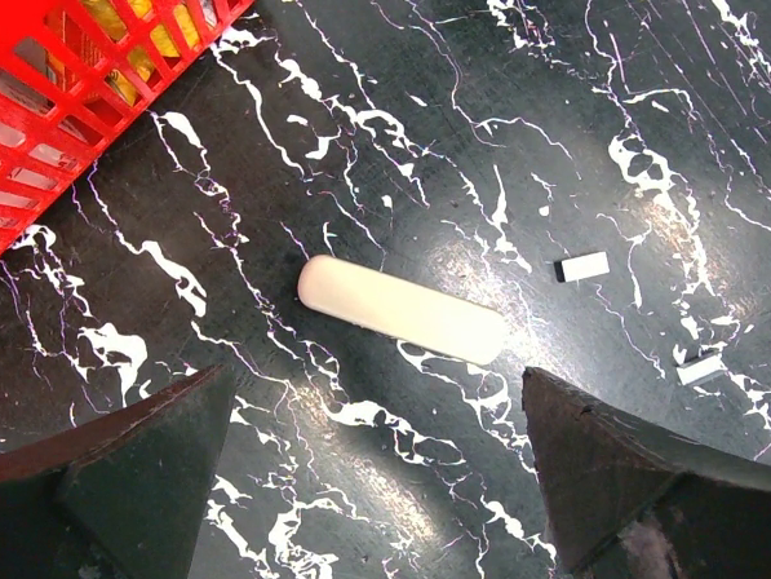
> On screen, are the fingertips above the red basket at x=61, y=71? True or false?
false
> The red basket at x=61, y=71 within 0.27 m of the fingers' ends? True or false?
true
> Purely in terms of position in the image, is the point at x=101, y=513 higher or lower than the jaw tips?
lower
